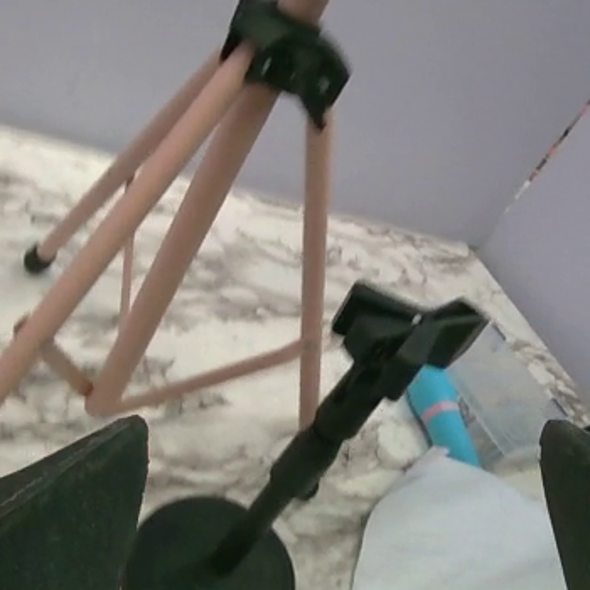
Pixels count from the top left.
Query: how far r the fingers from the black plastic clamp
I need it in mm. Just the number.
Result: 197
